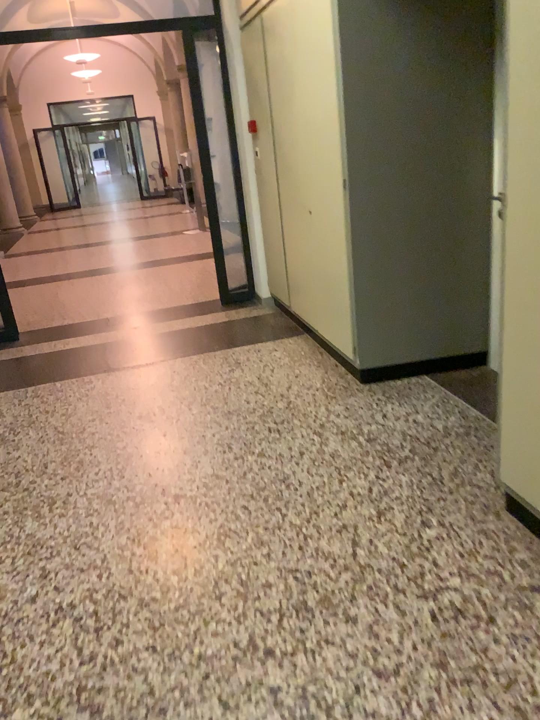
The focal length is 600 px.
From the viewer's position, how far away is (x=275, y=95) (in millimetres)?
3996

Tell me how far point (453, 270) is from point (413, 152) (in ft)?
2.24

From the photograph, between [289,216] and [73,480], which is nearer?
[73,480]

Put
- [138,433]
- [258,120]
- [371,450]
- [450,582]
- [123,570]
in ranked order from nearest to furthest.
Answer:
1. [450,582]
2. [123,570]
3. [371,450]
4. [138,433]
5. [258,120]

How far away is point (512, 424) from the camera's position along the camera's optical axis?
2014 mm

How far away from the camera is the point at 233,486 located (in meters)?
2.63

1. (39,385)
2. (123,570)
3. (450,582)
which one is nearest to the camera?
(450,582)

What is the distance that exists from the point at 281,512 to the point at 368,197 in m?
1.69

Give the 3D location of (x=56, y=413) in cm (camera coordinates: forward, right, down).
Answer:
(361, -129, 37)

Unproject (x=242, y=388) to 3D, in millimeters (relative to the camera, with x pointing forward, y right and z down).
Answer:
(3668, -165, 222)

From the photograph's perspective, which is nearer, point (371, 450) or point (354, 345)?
point (371, 450)

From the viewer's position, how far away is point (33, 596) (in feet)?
6.95

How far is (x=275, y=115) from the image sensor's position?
160 inches

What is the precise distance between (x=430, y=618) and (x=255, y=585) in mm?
582

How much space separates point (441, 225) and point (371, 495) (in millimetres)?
1578

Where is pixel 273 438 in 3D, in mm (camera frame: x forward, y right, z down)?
(3016, 21, 438)

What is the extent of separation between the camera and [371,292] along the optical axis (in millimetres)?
3305

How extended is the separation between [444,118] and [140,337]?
2.79 m

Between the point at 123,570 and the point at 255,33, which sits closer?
the point at 123,570

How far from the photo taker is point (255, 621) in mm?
1890

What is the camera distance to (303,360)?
13.2 ft

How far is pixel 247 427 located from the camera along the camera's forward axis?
3.16 m

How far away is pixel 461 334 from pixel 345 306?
2.31ft
